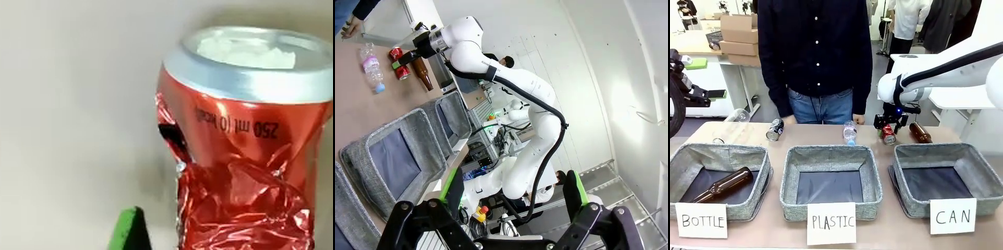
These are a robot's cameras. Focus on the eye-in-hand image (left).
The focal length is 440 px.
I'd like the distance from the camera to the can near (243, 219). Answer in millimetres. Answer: Roughly 113mm from the viewpoint.
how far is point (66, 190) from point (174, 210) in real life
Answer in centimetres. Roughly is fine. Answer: Somewhere around 4cm.
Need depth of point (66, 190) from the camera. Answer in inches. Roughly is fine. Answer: It's 7in away.
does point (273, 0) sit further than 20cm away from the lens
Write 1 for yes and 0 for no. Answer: 0
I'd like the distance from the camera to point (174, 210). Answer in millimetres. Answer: Somewhere near 167mm.
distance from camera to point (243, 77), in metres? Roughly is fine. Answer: Roughly 0.10m from the viewpoint.
